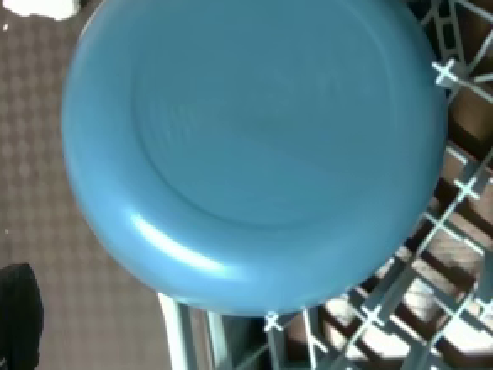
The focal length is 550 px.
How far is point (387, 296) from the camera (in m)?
0.28
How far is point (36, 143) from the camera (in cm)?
43.9
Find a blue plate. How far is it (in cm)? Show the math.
Location: (254, 103)
Endpoints: (63, 124), (445, 124)
Size in the image = 445 − 63 = 382 px
Physical size ≈ 18.0 cm
Depth = focal length × physical size / size in the image = 550 × 18.0 / 382 = 25.9 cm
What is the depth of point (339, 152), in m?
0.25
